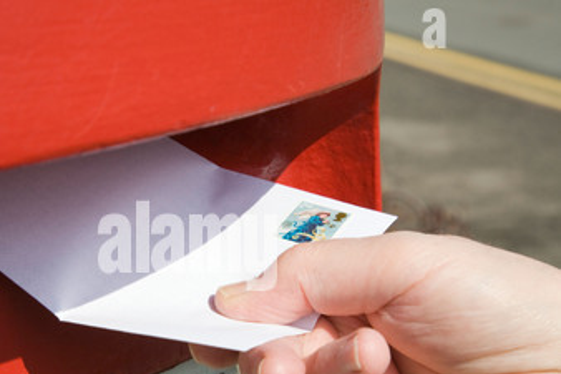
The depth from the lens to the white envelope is 18.4 inches.
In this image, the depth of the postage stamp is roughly 19.5 inches.
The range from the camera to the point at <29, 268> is 17.1 inches.
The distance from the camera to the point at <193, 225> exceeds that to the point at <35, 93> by 4.5 inches.
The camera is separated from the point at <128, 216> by 18.4 inches.
